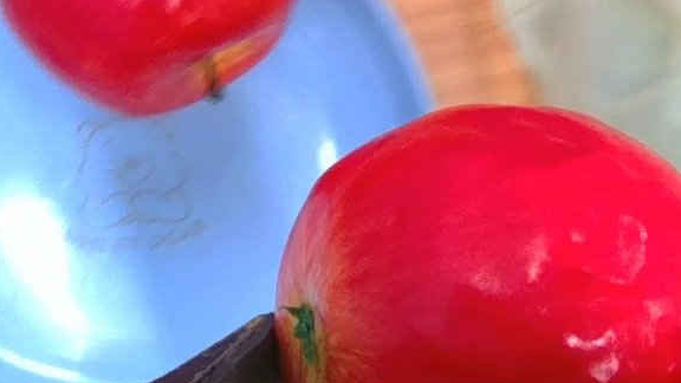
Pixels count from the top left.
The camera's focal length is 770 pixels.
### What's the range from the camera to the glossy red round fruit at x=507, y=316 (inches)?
3.9 inches.

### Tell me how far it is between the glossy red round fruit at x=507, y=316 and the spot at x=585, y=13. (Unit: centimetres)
19.5 centimetres.

